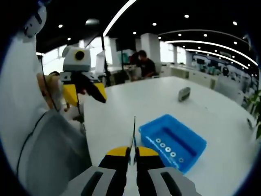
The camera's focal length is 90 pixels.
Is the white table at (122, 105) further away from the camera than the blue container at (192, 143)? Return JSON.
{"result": true}
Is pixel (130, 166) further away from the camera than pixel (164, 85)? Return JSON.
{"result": false}
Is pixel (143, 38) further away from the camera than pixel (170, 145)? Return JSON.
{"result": true}
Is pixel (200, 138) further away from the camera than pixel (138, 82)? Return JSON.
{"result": false}
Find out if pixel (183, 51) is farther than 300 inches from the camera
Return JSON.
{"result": false}
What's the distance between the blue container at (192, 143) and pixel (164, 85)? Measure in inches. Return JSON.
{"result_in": 23.7}
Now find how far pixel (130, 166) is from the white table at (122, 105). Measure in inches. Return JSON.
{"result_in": 12.2}
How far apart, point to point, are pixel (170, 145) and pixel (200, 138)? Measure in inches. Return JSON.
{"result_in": 3.7}
